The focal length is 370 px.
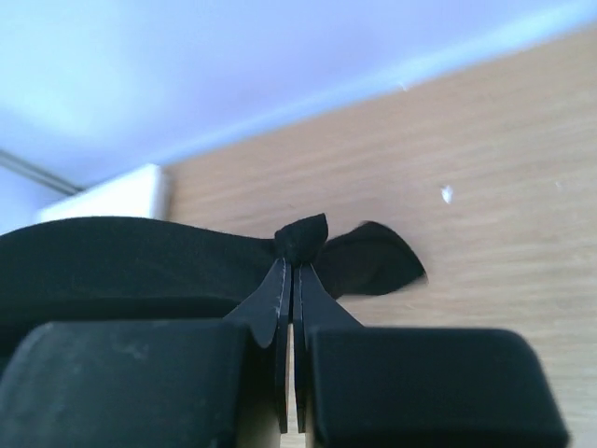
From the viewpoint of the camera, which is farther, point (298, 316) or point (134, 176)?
point (134, 176)

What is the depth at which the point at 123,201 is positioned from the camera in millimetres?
718

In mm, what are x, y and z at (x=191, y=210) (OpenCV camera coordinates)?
(-193, -23, 651)

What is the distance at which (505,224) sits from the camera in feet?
1.323

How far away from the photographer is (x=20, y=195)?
32.23 inches

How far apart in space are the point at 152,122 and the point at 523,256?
0.636m

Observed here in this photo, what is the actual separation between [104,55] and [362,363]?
649 mm

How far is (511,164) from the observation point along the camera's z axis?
1.387 ft

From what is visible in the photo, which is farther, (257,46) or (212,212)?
(212,212)

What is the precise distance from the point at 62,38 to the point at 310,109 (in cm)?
37.8

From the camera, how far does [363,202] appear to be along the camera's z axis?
0.497m

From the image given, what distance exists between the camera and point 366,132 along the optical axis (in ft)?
1.766

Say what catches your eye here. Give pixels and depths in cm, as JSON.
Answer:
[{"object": "tray", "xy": [121, 196], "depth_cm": 72.9}]

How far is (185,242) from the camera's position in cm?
23.4

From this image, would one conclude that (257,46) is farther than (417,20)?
Yes

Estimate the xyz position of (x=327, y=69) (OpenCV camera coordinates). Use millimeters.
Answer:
(44, -240, 567)

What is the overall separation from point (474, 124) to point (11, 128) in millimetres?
826

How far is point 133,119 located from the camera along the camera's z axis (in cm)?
67.6
